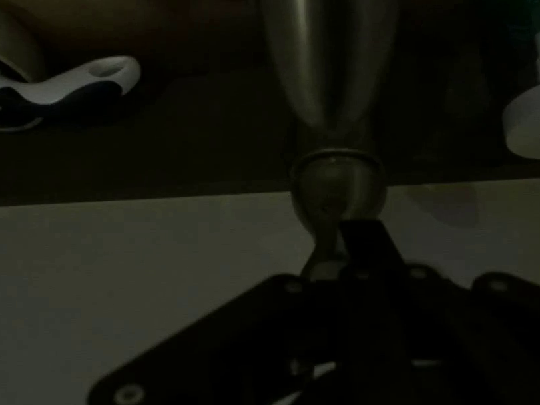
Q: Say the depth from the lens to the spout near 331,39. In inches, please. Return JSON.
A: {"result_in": 4.2}
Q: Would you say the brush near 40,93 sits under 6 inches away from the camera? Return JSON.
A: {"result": false}
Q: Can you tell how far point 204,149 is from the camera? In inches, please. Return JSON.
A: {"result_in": 15.4}
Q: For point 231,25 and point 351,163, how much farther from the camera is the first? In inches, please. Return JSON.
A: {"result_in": 4.6}
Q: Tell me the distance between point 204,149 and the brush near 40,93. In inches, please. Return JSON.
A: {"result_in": 4.9}
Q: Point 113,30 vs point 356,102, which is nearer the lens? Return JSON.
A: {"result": "point 356,102"}
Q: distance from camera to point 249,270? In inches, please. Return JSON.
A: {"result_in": 14.3}
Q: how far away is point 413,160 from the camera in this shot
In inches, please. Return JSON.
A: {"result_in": 13.6}
